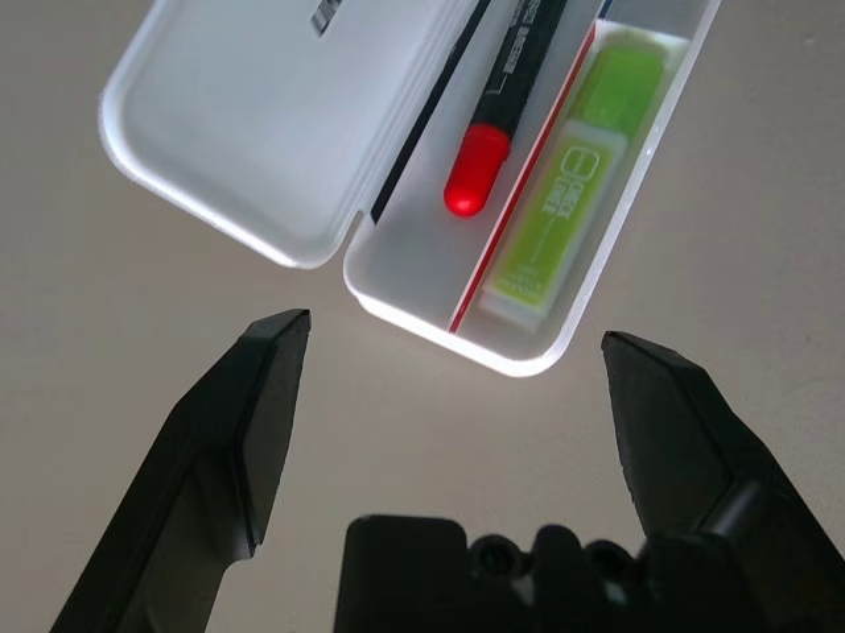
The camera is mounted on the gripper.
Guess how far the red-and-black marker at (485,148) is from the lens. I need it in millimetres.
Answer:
197 millimetres
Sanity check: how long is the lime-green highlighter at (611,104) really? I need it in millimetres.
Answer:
116 millimetres
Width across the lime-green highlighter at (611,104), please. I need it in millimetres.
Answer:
23 millimetres
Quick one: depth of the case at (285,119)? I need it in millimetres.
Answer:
177 millimetres
